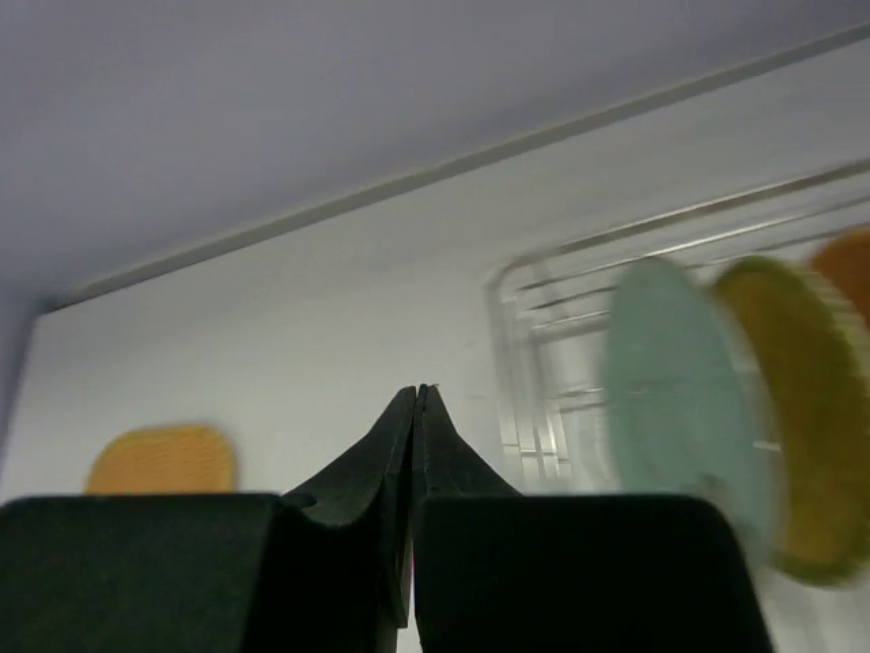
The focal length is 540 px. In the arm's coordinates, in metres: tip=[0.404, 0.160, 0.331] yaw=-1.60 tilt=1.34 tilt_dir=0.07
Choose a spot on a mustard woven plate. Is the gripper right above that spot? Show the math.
Mustard woven plate: at (805, 332)
Going straight down, the gripper lands at: (596, 516)
Offset right in the picture ≈ 0.135 m
Offset up in the picture ≈ 0.068 m
Picture right, in the arm's axes = (cos(yaw), sin(yaw)) = (cos(-1.60), sin(-1.60)) = (-0.029, -1.000)
Picture up, in the arm's axes = (-sin(yaw), cos(yaw)) = (1.000, -0.029)
Move = offset right × picture right + offset up × picture up = 0.135 × (-0.029, -1.000) + 0.068 × (1.000, -0.029) = (0.064, -0.137) m
Goal = tip + move = (0.404, 0.160) + (0.064, -0.137) = (0.468, 0.023) m
Length of the move = √(0.064² + (-0.137)²) = 0.151 m
Lined up (within 0.02 m)? 0.151 ≥ 0.02, so no
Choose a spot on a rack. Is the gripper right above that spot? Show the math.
Rack: at (548, 298)
Going straight down, the gripper lands at: (596, 516)
Offset right in the picture ≈ -0.018 m
Offset up in the picture ≈ 0.189 m
Picture right, in the arm's axes = (cos(yaw), sin(yaw)) = (cos(-1.60), sin(-1.60)) = (-0.029, -1.000)
Picture up, in the arm's axes = (-sin(yaw), cos(yaw)) = (1.000, -0.029)
Move = offset right × picture right + offset up × picture up = -0.018 × (-0.029, -1.000) + 0.189 × (1.000, -0.029) = (0.190, 0.013) m
Goal = tip + move = (0.404, 0.160) + (0.190, 0.013) = (0.594, 0.173) m
Length of the move = √(0.190² + 0.013²) = 0.190 m
Lined up (within 0.02 m)? 0.190 ≥ 0.02, so no
